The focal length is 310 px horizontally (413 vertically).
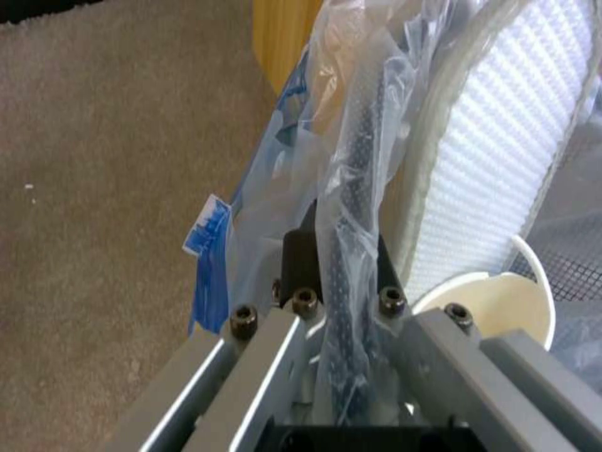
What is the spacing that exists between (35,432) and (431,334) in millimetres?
542

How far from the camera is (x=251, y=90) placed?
66.6 cm

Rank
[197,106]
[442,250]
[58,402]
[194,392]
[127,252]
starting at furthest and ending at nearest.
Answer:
[197,106], [127,252], [58,402], [442,250], [194,392]

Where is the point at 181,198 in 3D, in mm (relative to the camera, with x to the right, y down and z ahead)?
(-214, -40, 553)

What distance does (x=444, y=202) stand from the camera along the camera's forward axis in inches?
5.68

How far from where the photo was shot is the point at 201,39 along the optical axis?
2.293ft

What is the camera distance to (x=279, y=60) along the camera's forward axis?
586 millimetres

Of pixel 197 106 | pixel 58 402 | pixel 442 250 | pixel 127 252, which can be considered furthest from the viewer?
pixel 197 106

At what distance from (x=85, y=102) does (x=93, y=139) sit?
7.3 centimetres

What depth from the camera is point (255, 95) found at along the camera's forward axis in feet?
2.173

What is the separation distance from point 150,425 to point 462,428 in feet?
0.224

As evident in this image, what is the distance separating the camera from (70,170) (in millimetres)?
541

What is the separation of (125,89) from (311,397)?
0.683 meters

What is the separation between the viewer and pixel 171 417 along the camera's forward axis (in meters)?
0.067

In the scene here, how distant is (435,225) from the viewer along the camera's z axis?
0.151m

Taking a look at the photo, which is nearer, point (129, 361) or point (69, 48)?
point (129, 361)

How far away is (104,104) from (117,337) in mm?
355

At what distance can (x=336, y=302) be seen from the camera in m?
0.098

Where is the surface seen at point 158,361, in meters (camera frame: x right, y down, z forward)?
(-0.212, 0.151, 0.455)

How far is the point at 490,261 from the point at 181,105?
1.980 feet

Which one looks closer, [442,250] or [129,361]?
[442,250]

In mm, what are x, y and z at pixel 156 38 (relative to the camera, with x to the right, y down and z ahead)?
(-322, -318, 681)

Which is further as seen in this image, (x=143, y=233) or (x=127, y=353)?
(x=143, y=233)
